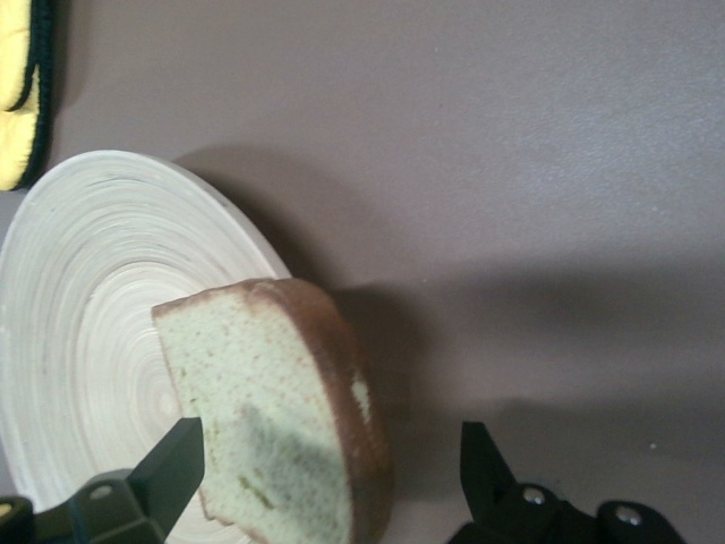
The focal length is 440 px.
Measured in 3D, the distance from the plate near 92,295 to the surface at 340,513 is 0.22m.
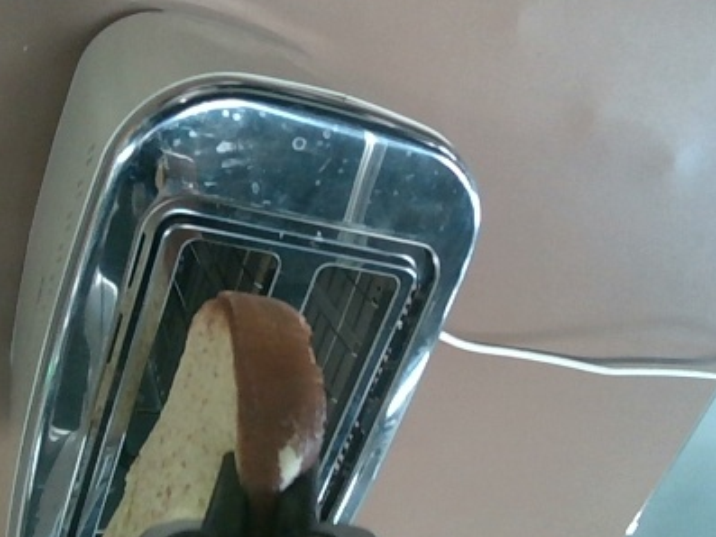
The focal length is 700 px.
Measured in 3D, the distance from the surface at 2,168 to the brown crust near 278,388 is 0.29m.
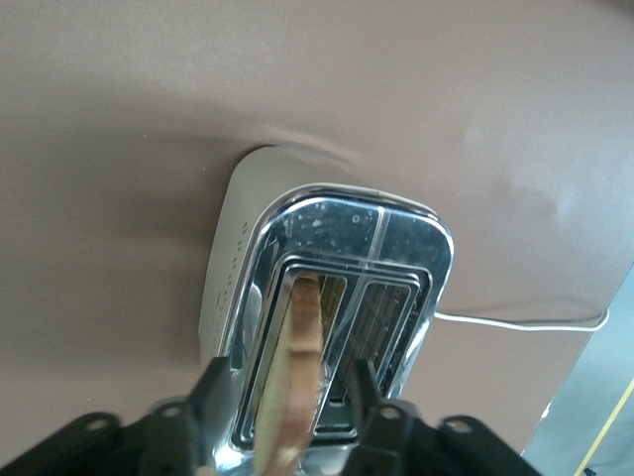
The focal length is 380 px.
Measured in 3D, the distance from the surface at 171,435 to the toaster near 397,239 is 0.19m.
